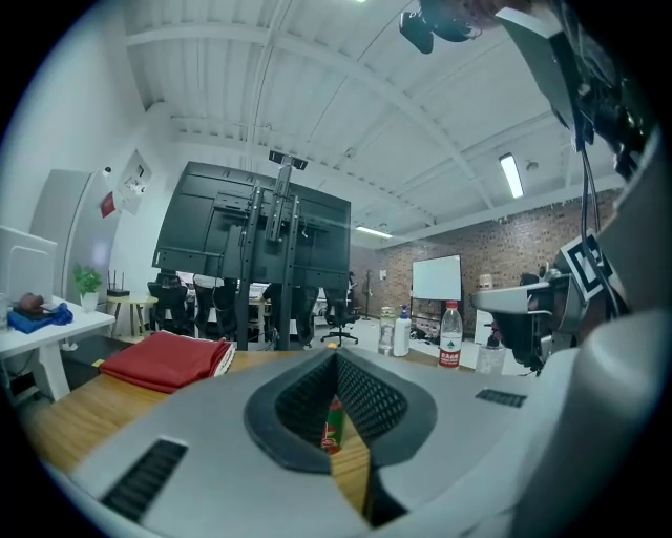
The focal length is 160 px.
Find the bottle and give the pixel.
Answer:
(333,422)

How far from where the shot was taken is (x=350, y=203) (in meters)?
1.406

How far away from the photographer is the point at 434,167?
7.799 ft

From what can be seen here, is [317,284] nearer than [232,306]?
Yes

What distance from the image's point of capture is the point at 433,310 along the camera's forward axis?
366.6 centimetres

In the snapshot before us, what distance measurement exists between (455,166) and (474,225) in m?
1.873

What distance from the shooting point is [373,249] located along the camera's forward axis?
6.680 m

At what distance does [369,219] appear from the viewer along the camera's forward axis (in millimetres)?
4837

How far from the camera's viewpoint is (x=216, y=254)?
2.684 feet

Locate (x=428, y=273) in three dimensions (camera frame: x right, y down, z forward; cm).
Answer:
(235.3, 21.4, 368.9)

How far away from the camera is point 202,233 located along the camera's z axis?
80.2cm

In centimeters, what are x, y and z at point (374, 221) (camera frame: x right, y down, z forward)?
(123.6, -142.9, 495.4)

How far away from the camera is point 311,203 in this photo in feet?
3.897

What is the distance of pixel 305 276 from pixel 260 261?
0.304 m

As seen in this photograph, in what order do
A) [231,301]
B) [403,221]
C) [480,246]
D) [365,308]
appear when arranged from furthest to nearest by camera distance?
[365,308]
[403,221]
[480,246]
[231,301]

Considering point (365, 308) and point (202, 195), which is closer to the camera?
point (202, 195)

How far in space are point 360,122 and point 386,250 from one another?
15.638 feet

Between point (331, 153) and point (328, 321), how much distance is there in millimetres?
3102
